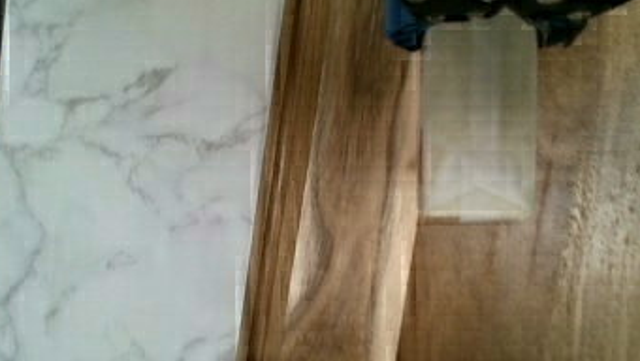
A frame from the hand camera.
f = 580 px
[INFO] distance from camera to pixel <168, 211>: 368 mm
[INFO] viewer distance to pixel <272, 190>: 331 mm
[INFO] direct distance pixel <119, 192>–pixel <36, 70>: 101 mm
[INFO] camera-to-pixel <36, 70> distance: 397 mm
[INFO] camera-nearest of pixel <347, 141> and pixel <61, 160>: pixel <347, 141>
